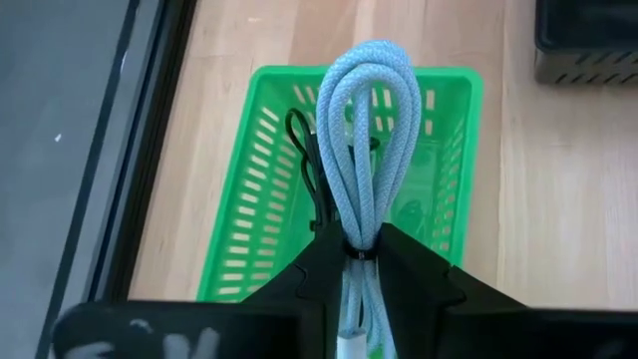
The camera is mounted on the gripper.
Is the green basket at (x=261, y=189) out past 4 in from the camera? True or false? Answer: True.
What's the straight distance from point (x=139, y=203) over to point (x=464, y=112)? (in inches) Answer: 9.0
